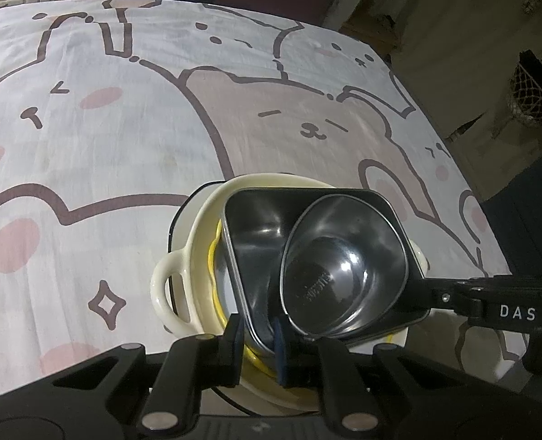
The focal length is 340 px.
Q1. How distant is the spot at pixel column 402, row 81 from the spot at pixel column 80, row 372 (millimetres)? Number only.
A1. 3211

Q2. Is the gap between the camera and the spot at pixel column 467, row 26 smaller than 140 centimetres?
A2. No

